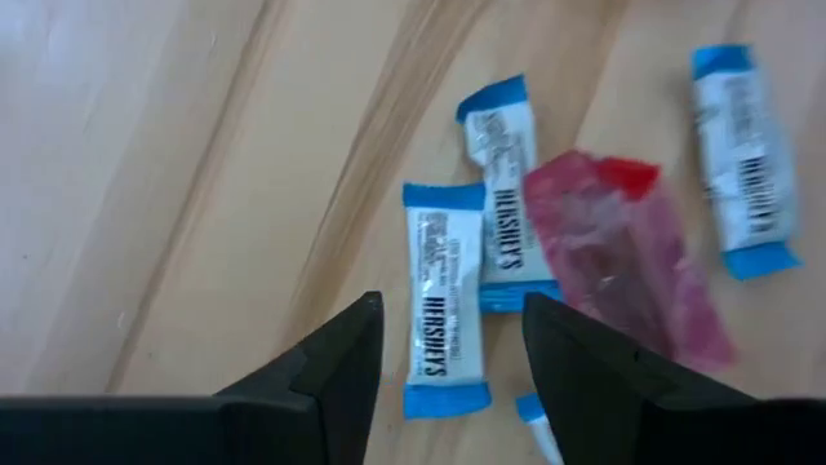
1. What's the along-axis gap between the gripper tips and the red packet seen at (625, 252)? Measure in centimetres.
Moving straight along its axis, the tool tip reaches the level of the red packet seen at (625, 252) after 6.3 cm.
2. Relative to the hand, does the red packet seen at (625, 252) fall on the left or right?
To bring the tool in line with the red packet seen at (625, 252), nudge it right.
